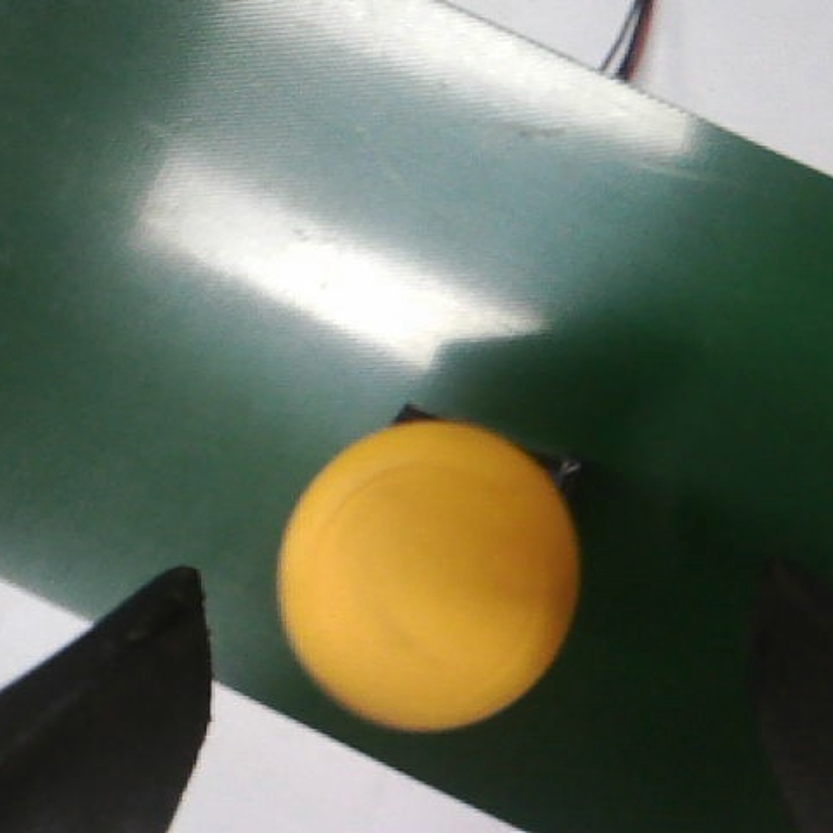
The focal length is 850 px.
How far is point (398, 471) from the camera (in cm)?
11.0
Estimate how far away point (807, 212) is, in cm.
17.3
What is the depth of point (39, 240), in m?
0.187
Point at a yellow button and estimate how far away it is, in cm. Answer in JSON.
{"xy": [432, 577], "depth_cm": 10.5}
